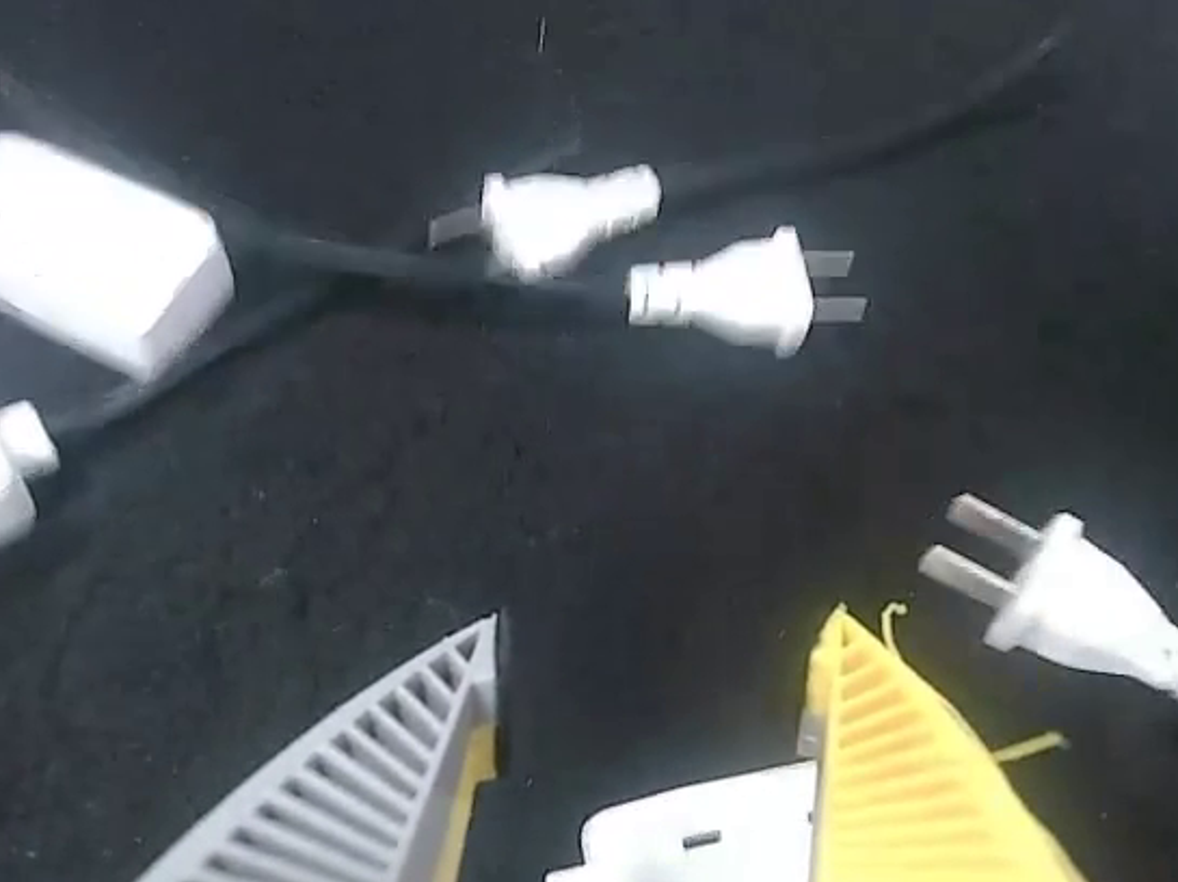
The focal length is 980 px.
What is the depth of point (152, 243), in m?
0.186
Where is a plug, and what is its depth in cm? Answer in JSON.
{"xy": [748, 297], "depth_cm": 21.1}
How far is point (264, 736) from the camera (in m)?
0.172
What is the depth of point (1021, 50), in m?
0.270
